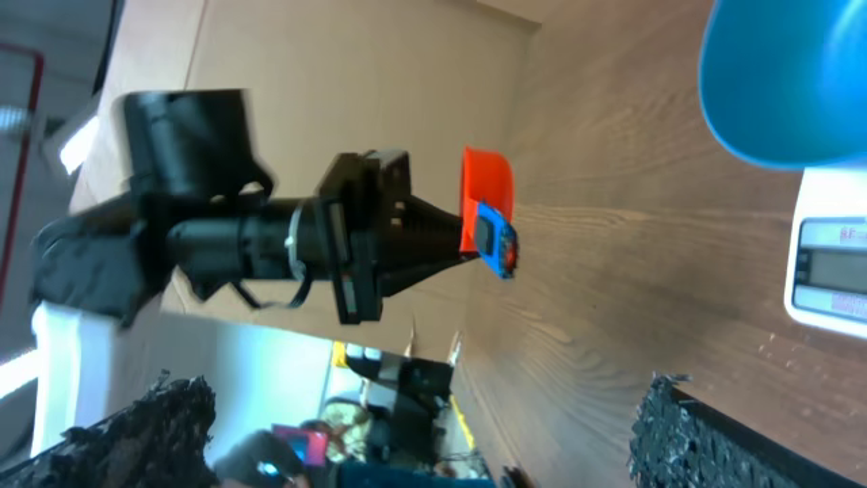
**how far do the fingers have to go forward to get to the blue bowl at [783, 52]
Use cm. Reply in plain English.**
The forward distance from the fingertips along the gripper's axis to the blue bowl at [783, 52] is 20.9 cm.

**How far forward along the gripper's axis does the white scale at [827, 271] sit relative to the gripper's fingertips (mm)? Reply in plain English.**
Measured along the approach axis, the fingertips are short of the white scale at [827, 271] by 150 mm.

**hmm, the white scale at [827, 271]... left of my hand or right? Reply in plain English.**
To reach the white scale at [827, 271], the hand has to go right.

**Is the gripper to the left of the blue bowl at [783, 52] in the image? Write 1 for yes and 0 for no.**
1

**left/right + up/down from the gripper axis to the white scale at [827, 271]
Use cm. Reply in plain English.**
In the end effector's frame, pointing the fingers straight at the white scale at [827, 271] calls for a shift of 22.6 cm right and 4.8 cm down.

